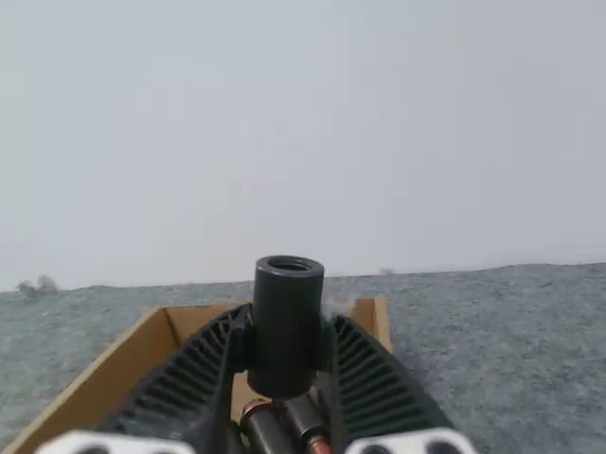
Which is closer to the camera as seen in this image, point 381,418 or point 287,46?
point 381,418

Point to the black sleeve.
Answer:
(289, 313)

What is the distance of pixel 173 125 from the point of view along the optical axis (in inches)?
19.60

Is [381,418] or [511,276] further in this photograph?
[511,276]

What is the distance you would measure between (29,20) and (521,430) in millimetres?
622

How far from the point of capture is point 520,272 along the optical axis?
19.40 inches

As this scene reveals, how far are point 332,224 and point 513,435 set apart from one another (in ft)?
0.973

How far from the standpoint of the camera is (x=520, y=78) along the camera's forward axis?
1.464 feet

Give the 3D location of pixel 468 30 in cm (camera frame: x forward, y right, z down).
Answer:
(43.5, 15.9, -20.0)

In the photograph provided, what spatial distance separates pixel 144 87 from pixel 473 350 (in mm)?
440

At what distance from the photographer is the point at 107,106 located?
49.9 cm

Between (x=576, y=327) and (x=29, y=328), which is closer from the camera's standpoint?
(x=576, y=327)

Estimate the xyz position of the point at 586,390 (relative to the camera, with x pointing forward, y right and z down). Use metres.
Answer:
(0.312, 0.201, 0.119)

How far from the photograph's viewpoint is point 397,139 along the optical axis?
47.7 centimetres

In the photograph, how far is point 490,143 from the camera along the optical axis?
469 millimetres

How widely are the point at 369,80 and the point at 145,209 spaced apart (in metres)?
0.316

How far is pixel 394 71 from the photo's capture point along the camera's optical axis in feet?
1.491

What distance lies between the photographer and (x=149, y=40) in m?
0.474
